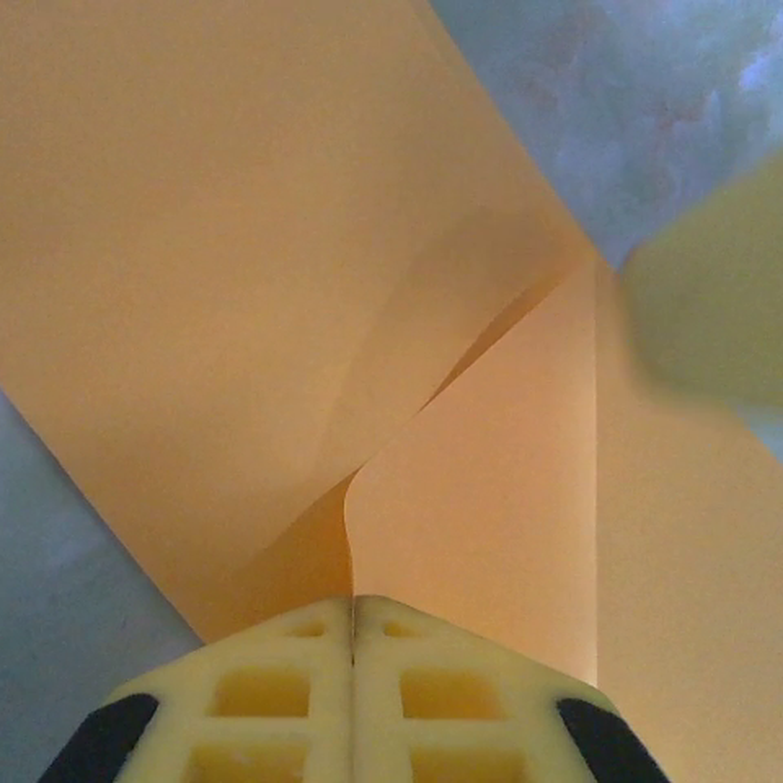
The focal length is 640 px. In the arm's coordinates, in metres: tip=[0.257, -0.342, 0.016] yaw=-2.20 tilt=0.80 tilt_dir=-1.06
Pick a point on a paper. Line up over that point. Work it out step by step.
Paper: pixel (232, 294)
Going straight down, the gripper lands at: (346, 589)
Error right in the picture ≈ -0.020 m
Error up in the picture ≈ 0.045 m
Picture right, in the arm's axes = (cos(yaw), sin(yaw)) = (cos(-2.20), sin(-2.20)) = (-0.589, -0.808)
Picture up, in the arm's axes = (-sin(yaw), cos(yaw)) = (0.808, -0.589)
Move = error right · picture right + error up · picture up = -0.020 · (-0.589, -0.808) + 0.045 · (0.808, -0.589) = (0.048, -0.010) m
Target = tip + move = (0.257, -0.342) + (0.048, -0.010) = (0.305, -0.352) m
Distance to move = √(0.048² + (-0.010)²) = 0.049 m
Lined up to begin with (within 0.02 m)? 0.049 ≥ 0.02, so no
